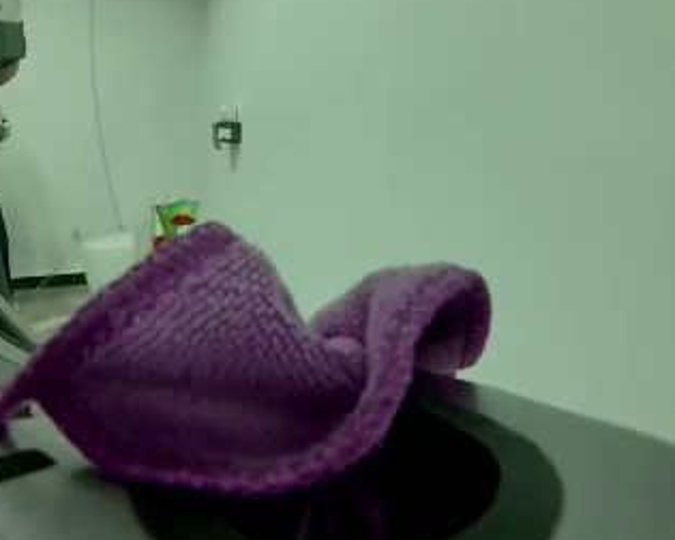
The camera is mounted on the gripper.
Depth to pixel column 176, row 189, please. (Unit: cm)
232.9 centimeters from the camera.
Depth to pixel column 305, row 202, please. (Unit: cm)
102.6 centimeters from the camera.
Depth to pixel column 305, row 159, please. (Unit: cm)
98.8 centimeters from the camera.
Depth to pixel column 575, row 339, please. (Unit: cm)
42.9 centimeters from the camera.
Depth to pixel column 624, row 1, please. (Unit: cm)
24.9 centimeters from the camera.
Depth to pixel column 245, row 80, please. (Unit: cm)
134.2 centimeters from the camera.
